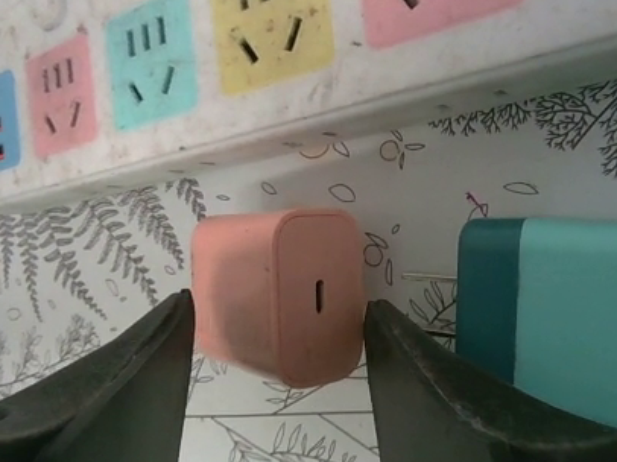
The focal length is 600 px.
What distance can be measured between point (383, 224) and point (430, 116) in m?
0.034

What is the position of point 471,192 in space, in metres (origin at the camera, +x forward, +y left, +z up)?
(0.150, -0.040, 0.010)

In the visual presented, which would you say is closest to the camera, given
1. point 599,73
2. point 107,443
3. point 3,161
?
point 107,443

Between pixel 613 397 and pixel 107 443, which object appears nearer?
pixel 107 443

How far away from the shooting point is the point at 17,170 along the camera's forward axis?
203 millimetres

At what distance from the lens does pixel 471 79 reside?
0.391 feet

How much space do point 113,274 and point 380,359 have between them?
5.23 inches

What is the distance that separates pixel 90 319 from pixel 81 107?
0.294 feet

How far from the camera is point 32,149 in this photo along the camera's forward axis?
0.198 meters

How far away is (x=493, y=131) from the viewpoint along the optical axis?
146mm

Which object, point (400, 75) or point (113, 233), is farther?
point (113, 233)

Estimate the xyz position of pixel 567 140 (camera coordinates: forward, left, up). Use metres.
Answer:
(0.137, -0.059, 0.021)

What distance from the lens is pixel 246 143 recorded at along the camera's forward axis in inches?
5.96

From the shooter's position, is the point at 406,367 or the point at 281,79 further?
the point at 281,79

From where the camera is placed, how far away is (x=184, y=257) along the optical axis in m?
0.203

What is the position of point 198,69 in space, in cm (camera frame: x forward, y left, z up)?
(15.6, 2.9, 4.3)

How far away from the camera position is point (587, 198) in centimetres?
13.6

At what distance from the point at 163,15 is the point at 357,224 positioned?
7.8 cm

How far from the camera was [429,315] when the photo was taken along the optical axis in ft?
0.514

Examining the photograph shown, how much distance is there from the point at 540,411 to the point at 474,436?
19mm

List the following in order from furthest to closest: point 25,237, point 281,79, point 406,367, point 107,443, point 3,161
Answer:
point 25,237 → point 3,161 → point 281,79 → point 406,367 → point 107,443

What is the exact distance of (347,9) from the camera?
13.2cm

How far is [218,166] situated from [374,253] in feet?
0.181
